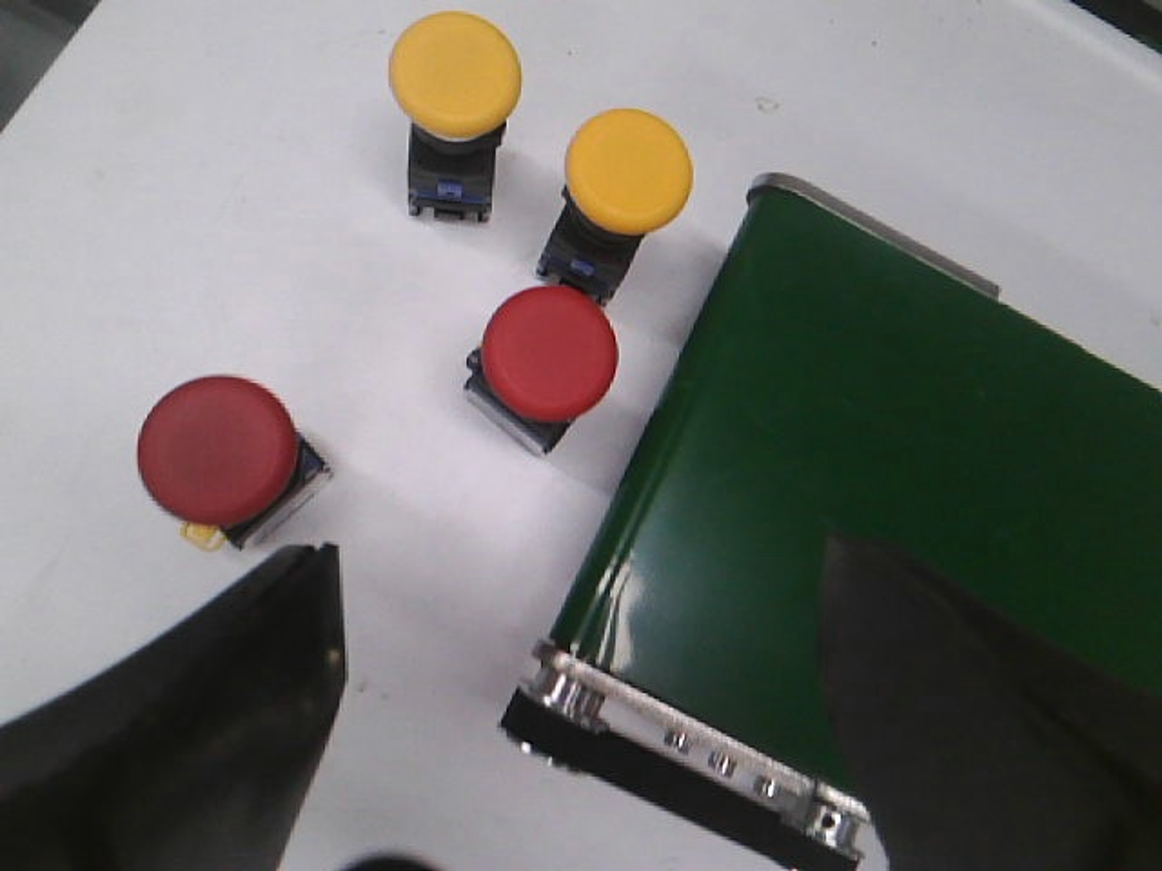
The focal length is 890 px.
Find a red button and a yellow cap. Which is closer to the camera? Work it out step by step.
Red button: pixel (220, 440), depth: about 22.9 cm
Yellow cap: pixel (627, 162), depth: about 26.1 cm
Comparison: 22.9 < 26.1
Answer: red button
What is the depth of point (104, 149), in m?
0.312
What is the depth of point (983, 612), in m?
0.091
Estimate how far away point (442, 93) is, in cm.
25.6
